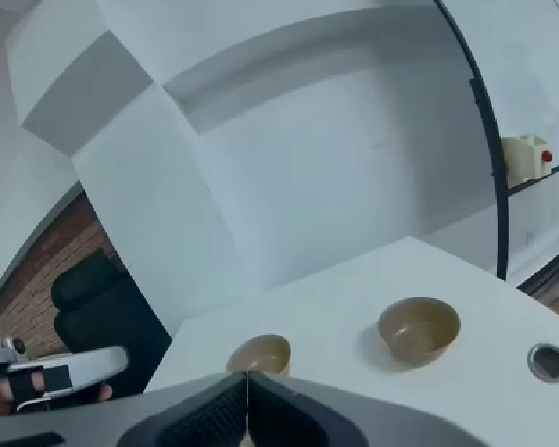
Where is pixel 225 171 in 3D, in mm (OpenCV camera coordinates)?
(-184, -186, 727)

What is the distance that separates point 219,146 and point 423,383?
79.7cm

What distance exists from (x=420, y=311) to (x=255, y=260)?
55.3 centimetres

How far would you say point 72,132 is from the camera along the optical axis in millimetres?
469

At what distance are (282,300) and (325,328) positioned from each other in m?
0.179

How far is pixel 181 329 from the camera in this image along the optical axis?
1.805 feet

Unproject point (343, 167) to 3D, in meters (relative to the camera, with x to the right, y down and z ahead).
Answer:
(0.223, -0.199, 0.746)

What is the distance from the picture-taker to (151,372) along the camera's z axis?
62.0 centimetres

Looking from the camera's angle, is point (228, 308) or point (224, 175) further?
point (224, 175)

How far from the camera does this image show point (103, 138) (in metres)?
0.516

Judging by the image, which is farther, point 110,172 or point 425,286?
point 110,172

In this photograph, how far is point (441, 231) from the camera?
0.807 m

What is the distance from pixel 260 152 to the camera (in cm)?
72.2

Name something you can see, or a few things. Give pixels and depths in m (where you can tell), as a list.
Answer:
- stand (526, 102)
- black chair (103, 301): 0.625 m

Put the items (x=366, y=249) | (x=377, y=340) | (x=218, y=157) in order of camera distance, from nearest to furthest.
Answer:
(x=377, y=340) < (x=218, y=157) < (x=366, y=249)

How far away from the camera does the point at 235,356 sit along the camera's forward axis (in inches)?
12.08

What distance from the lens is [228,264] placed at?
0.598 m

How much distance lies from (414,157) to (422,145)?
0.064 meters
